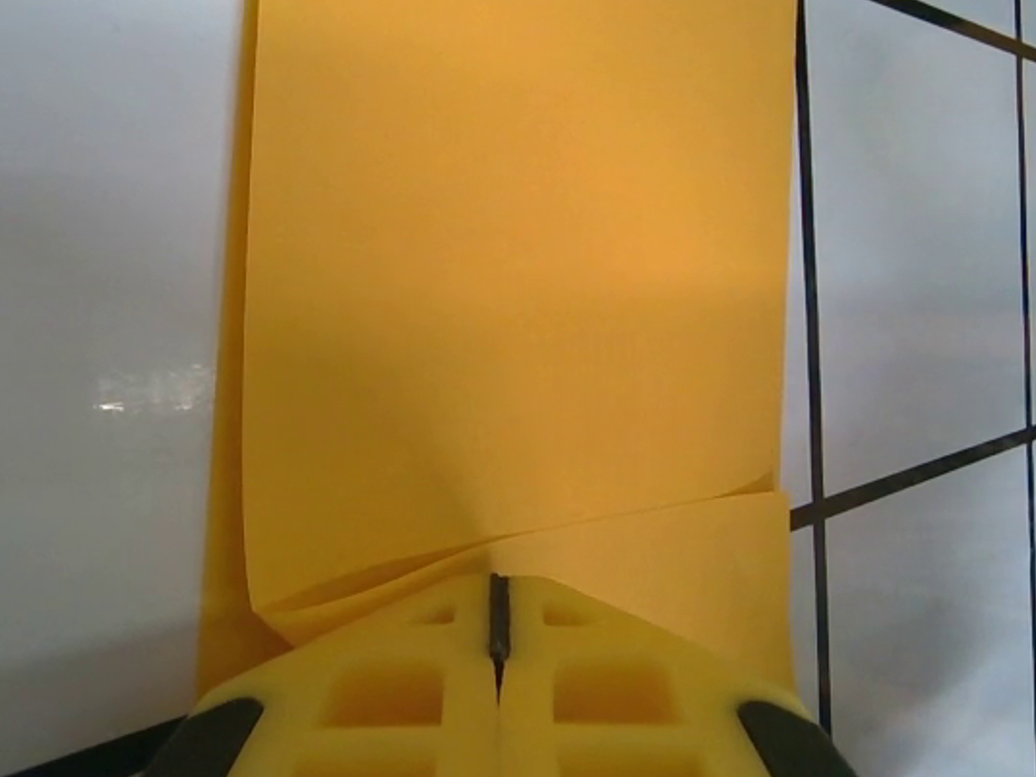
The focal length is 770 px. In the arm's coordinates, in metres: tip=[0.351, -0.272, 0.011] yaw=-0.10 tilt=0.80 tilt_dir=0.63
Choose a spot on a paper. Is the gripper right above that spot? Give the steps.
Paper: pixel (523, 84)
Spot straight below the gripper: (482, 607)
Error right in the image ≈ 0.005 m
Error up in the image ≈ 0.068 m
Image right, in the arm's axes = (cos(yaw), sin(yaw)) = (cos(-0.10), sin(-0.10)) = (0.995, -0.100)
Image up, in the arm's axes = (-sin(yaw), cos(yaw)) = (0.100, 0.995)
Move = error right × image right + error up × image up = 0.005 × (0.995, -0.100) + 0.068 × (0.100, 0.995) = (0.012, 0.067) m
New position = tip + move = (0.351, -0.272) + (0.012, 0.067) = (0.363, -0.205) m
Length of the move = √(0.012² + 0.067²) = 0.068 m
Lined up (within 0.02 m)? 0.068 ≥ 0.02, so no
